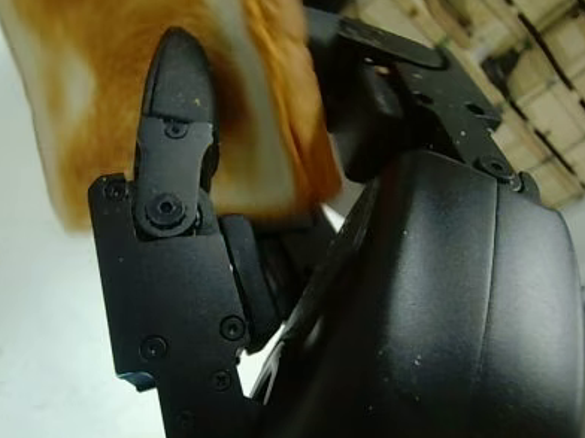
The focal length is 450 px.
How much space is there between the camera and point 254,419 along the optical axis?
0.07 m

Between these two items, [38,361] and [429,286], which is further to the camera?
[38,361]

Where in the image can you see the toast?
[129,45]

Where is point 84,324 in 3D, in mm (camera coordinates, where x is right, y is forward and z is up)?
(-134, 277, -68)

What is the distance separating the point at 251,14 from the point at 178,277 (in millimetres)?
64

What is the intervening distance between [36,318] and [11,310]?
0.048ft

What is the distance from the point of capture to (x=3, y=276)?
25.7cm

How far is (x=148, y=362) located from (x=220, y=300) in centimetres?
1.5

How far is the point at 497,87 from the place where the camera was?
12.311 feet

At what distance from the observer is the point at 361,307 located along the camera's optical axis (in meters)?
0.06

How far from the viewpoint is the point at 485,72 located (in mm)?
3735

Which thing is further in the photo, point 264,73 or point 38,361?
point 38,361

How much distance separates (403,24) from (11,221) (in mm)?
3964

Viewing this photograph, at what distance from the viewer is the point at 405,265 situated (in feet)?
0.21

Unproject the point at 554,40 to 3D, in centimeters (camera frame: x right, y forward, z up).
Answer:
(185.5, 340.8, 125.9)

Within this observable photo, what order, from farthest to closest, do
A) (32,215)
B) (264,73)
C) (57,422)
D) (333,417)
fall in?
(32,215)
(57,422)
(264,73)
(333,417)

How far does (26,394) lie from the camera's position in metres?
0.23

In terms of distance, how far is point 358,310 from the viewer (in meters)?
0.06
